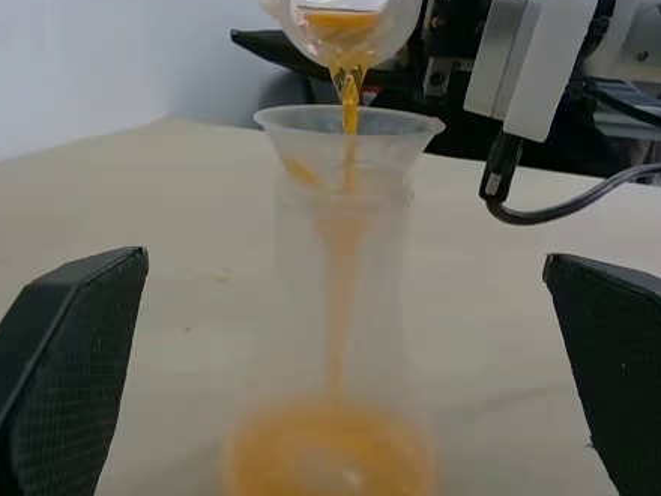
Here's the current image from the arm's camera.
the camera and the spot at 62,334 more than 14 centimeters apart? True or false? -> false
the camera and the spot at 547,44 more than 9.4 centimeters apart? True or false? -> true
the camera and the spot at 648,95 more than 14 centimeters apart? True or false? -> true
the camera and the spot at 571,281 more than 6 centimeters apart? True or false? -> true
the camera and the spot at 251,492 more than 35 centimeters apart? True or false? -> false
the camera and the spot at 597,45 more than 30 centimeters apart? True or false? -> false
